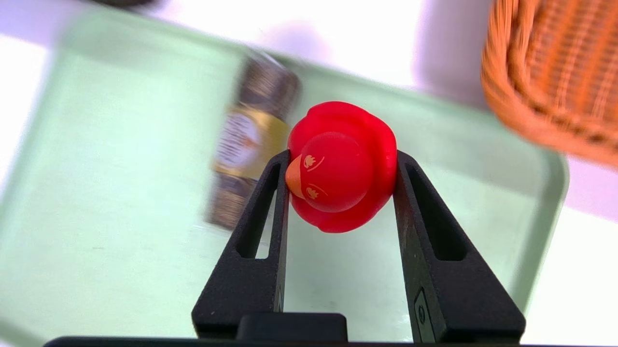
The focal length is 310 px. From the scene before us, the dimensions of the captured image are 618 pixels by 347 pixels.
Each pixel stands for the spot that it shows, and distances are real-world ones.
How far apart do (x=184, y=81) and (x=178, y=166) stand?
6.6cm

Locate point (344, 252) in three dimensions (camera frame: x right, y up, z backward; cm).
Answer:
(2.2, -5.2, -21.3)

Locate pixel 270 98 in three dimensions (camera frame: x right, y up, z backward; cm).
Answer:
(-2.6, 4.9, -19.7)

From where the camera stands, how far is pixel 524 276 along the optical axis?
0.634ft

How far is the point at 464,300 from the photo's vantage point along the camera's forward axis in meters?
0.064

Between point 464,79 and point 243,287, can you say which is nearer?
point 243,287

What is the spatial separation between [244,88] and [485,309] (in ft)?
0.590

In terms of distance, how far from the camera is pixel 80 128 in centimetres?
25.3

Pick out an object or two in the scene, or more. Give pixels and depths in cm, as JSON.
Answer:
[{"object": "small red rubber duck", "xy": [341, 166], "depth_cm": 9.5}, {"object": "green tray", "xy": [96, 193], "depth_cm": 24.5}]

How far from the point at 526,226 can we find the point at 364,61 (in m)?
0.153

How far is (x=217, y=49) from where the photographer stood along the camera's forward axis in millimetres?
240

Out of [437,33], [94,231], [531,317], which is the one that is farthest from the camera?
[94,231]

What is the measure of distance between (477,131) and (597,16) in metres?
0.097

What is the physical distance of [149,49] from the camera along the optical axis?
25.0 centimetres

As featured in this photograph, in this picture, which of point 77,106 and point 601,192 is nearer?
point 601,192

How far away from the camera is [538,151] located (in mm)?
199

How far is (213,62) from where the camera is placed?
24.0cm

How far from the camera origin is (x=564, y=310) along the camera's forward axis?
19.2 cm
